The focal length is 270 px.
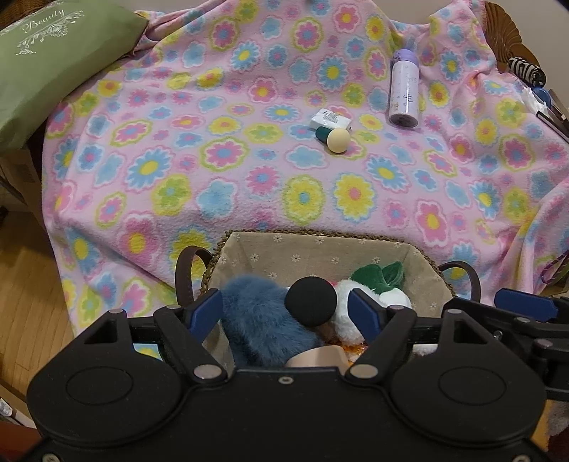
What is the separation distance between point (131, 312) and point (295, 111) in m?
0.43

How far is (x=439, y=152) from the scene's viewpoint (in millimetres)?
435

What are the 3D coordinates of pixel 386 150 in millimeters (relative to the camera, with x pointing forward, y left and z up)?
(408, -167, 136)

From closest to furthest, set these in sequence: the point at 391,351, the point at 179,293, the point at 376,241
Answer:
1. the point at 391,351
2. the point at 179,293
3. the point at 376,241

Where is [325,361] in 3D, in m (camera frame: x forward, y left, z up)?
(0.170, -0.027, -0.092)

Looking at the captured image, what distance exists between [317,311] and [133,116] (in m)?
0.44

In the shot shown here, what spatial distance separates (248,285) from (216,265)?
0.156 feet

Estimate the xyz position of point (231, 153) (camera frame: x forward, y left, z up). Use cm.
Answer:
(34.6, 7.6, 10.7)

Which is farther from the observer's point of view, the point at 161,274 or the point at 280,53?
the point at 280,53

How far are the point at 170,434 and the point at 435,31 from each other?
2.291 feet

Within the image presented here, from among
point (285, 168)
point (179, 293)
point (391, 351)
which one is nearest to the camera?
point (391, 351)

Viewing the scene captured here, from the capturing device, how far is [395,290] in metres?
0.26

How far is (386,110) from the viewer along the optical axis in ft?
1.66

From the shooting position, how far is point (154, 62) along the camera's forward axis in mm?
456

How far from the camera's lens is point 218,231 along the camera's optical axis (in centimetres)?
29.1

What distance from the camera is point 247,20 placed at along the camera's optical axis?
0.42m

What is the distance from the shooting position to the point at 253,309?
7.45 inches

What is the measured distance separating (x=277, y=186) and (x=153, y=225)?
152 millimetres

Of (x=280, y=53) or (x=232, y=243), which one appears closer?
(x=232, y=243)

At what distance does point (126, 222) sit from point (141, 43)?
0.48 meters

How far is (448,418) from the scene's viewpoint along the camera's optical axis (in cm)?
3.8

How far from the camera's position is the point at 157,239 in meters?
0.28

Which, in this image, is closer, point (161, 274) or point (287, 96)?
point (161, 274)
